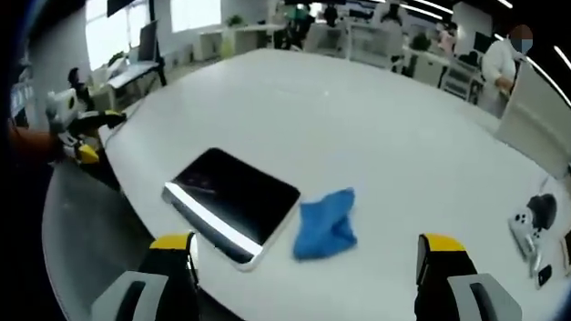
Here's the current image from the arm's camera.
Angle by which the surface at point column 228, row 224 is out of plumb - 90 deg
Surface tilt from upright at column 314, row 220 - 66 deg
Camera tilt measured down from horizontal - 44 deg
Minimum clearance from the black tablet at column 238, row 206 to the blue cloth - 1 centimeter
